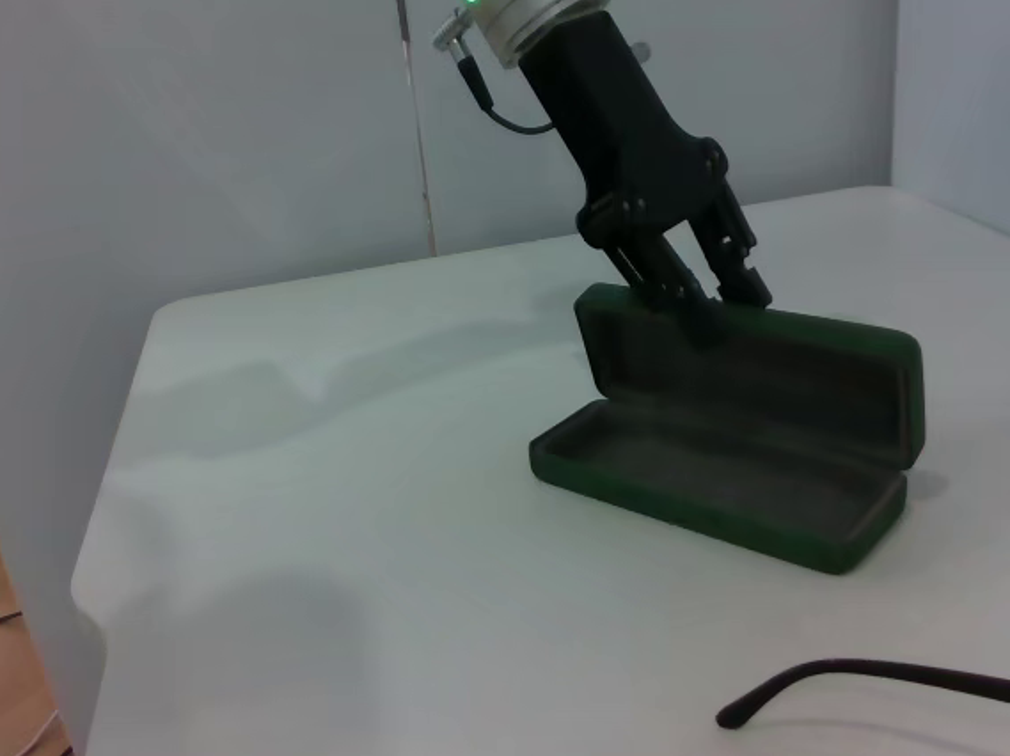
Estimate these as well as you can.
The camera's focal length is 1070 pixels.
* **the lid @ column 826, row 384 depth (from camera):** 472 millimetres
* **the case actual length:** 158 millimetres
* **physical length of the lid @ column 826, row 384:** 165 millimetres
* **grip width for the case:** 103 millimetres
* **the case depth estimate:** 503 millimetres
